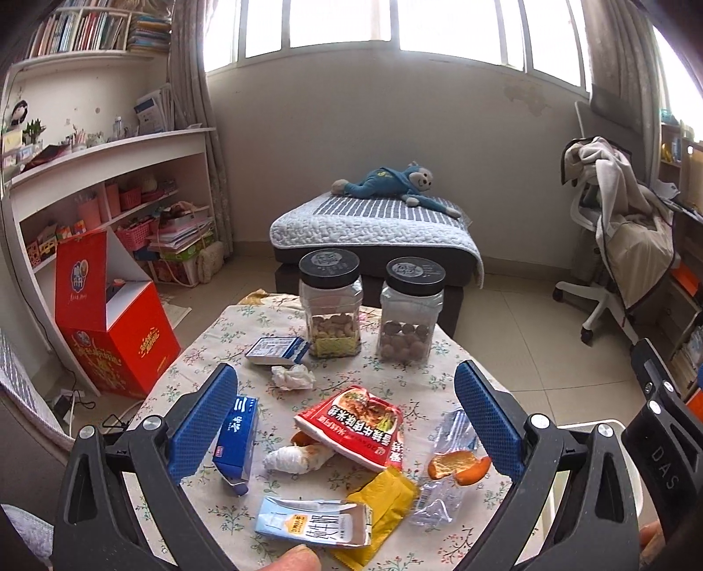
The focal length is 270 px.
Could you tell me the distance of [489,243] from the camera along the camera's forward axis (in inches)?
47.04

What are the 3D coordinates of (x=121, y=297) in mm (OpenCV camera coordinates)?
(-653, 18, 584)

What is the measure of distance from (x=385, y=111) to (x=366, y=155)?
0.22 metres

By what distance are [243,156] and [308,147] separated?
1.135 feet

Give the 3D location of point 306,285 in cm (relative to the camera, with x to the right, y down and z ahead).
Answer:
(-5.7, -0.8, 39.0)

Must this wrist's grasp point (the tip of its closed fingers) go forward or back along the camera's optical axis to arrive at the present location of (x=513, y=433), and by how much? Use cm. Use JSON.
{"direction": "back", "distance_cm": 6.9}

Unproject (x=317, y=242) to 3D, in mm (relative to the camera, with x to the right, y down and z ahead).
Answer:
(-74, -125, 693)

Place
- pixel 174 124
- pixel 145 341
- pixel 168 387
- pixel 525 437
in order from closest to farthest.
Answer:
pixel 525 437 < pixel 168 387 < pixel 145 341 < pixel 174 124

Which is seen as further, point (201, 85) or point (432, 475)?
point (201, 85)

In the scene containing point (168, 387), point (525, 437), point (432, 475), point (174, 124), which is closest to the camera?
point (525, 437)

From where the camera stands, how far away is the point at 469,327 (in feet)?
2.98

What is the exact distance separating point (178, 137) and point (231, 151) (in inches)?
13.80

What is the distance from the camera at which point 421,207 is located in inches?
32.62

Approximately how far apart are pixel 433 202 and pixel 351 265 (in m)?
0.53

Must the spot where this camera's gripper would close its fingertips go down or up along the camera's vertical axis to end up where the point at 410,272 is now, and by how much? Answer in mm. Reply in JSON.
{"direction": "up", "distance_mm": 63}

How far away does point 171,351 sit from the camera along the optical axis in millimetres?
750

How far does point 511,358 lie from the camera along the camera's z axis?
76.3cm

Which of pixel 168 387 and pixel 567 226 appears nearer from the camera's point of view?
pixel 168 387

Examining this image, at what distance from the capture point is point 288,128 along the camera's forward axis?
1.07m

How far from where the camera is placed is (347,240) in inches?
26.46

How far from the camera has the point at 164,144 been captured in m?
0.77

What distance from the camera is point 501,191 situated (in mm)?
1053

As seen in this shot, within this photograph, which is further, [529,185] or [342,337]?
[529,185]

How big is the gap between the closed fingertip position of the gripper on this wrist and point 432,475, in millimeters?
205

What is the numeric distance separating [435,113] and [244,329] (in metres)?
1.11

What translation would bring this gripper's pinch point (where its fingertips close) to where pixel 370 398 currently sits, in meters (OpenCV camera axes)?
(0.030, 0.098, 0.187)

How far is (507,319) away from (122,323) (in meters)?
1.29
